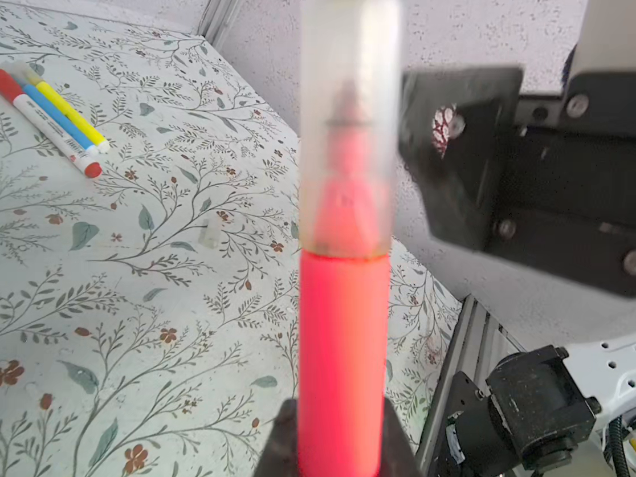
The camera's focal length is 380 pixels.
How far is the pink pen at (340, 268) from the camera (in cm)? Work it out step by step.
True span ≈ 1.5 cm
Endpoints: (300, 268), (389, 270)
Span in the image = √((389 - 300)² + (270 - 268)²) = 89 px
Distance from the camera = focal length × true span / span in the image = 380 × 1.5 / 89 = 6.4 cm
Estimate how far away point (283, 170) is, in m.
0.62
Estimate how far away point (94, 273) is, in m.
0.33
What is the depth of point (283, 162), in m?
0.64
